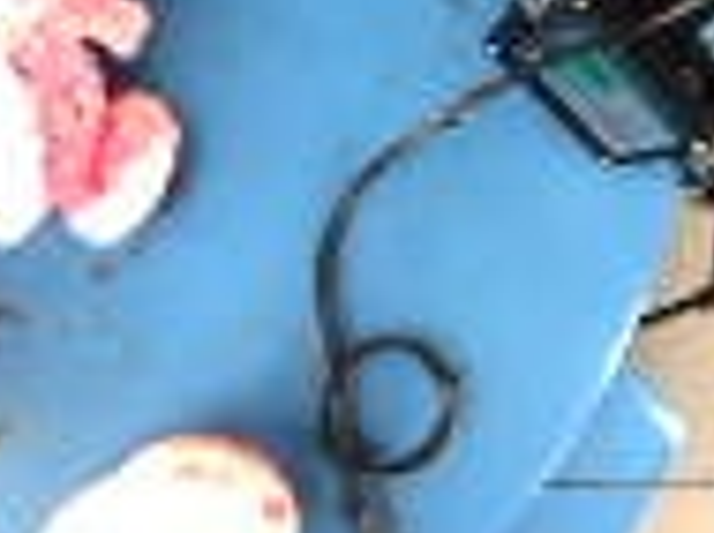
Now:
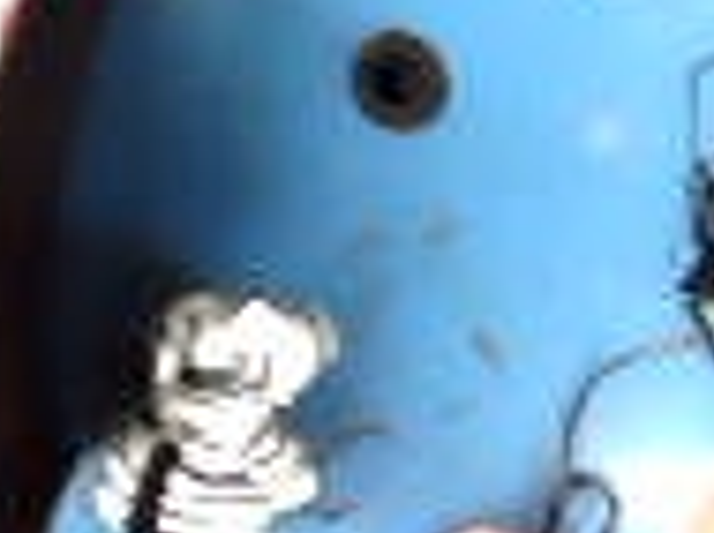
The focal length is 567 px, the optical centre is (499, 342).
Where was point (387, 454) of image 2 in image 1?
[32, 345]
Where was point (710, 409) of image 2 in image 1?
[590, 219]
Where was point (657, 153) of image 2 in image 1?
out of view
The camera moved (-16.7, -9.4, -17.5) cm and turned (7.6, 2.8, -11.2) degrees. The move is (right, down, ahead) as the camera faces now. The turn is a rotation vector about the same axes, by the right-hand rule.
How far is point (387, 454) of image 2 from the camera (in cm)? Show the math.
Match in image 1: (32, 345)
Lens distortion: too large to triangulate
Depth by eye ≈ 39.7 cm
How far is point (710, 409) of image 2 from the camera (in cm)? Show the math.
Match in image 1: (590, 219)
Lens distortion: too large to triangulate
Depth by eye ≈ 58.5 cm
